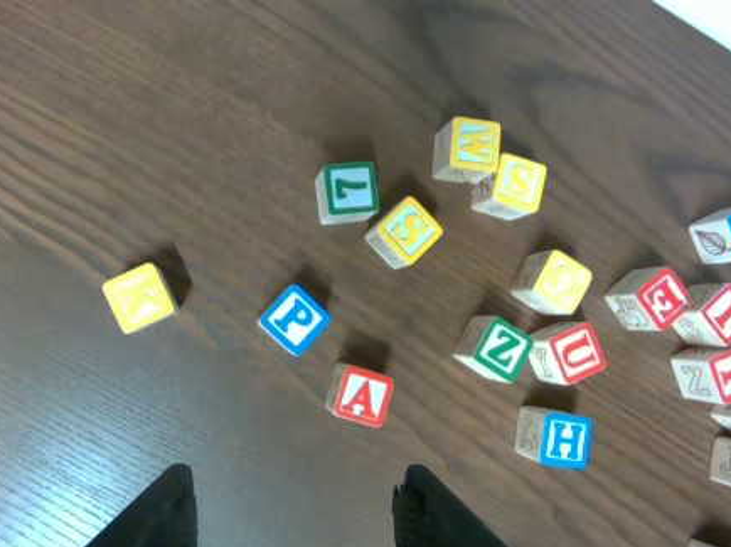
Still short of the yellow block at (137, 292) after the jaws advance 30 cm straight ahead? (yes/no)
No
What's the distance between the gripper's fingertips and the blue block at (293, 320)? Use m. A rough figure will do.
0.21 m
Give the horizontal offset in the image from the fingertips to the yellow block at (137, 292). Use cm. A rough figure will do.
Left: 8 cm
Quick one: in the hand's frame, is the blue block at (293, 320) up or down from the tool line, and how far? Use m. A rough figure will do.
Down: 0.07 m
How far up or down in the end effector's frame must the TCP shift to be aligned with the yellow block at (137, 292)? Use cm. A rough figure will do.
Down: 5 cm
